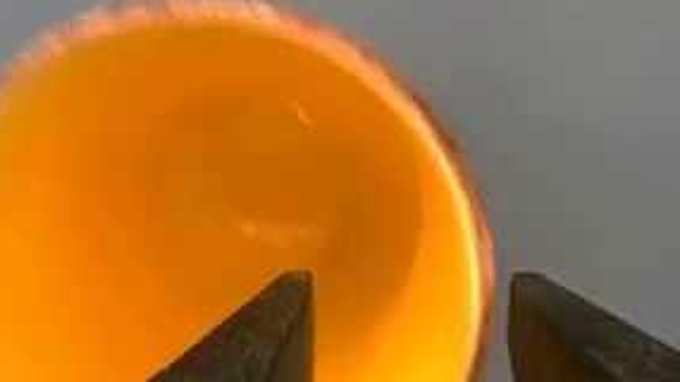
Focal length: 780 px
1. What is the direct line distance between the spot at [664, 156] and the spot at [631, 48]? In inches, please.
approximately 1.3 inches
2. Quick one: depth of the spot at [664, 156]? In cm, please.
approximately 22.1 centimeters
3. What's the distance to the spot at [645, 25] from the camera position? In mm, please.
approximately 215 millimeters
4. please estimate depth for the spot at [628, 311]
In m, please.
approximately 0.228 meters
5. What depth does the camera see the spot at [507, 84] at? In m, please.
approximately 0.217 meters
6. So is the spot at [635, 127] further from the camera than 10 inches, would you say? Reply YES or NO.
NO
